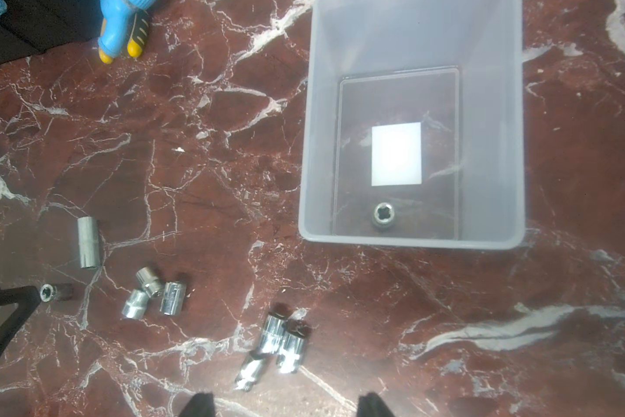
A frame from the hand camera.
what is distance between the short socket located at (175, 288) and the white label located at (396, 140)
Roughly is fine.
Approx. 21 cm
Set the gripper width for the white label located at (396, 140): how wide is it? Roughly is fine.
Approx. 4 cm
